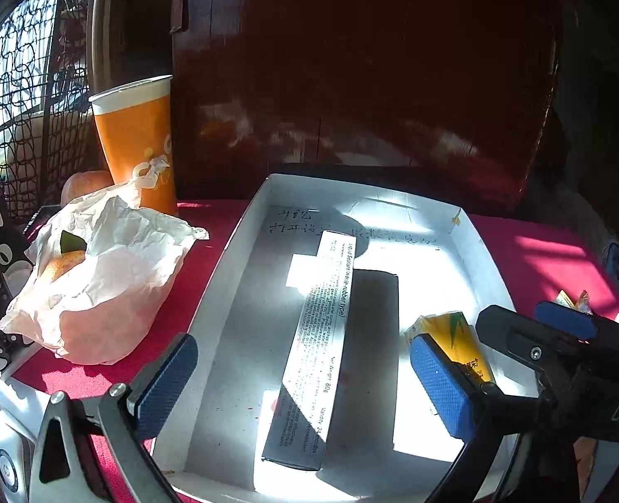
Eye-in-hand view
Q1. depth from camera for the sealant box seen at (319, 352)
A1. about 13.3cm

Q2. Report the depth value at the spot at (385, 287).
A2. about 22.8cm

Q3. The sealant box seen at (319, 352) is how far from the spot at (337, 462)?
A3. about 7.7cm

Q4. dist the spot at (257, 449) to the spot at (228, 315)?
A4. about 10.6cm

